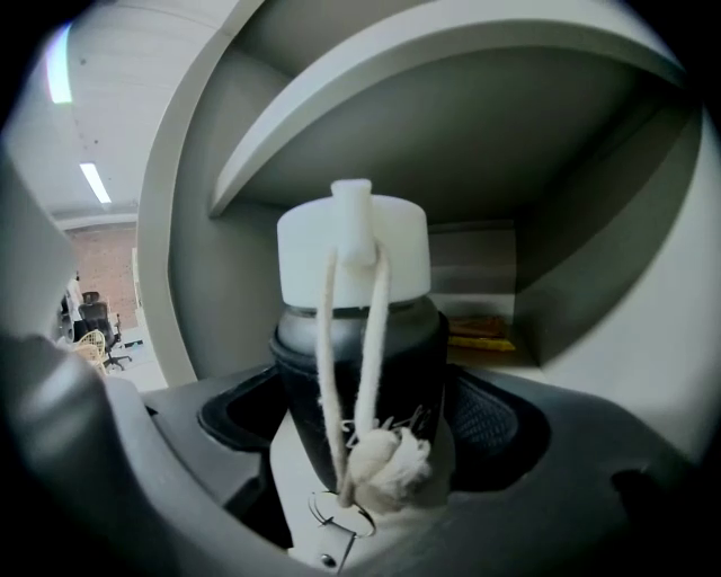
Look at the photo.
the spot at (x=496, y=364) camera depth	17.6 cm
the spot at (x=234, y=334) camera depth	12.8 cm
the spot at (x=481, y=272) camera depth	30.7 cm
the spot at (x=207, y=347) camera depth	10.8 cm
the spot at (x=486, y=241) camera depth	29.4 cm
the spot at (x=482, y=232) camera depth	29.4 cm
